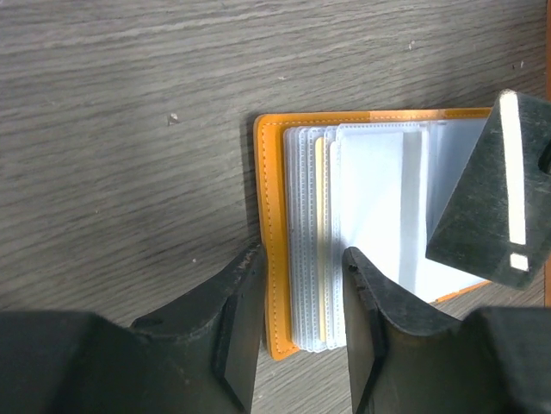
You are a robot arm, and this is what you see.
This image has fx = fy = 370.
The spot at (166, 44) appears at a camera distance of 5.0 in.
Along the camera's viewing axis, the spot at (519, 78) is 8.4 in out.
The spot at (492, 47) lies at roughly 7.8 in from the camera.
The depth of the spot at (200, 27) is 5.1 in.
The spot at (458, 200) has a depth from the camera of 6.4 in.
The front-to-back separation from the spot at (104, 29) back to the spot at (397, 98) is 2.2 in.
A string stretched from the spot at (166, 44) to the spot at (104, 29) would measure 0.7 in.
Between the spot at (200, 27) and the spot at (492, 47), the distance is 6.4 in.
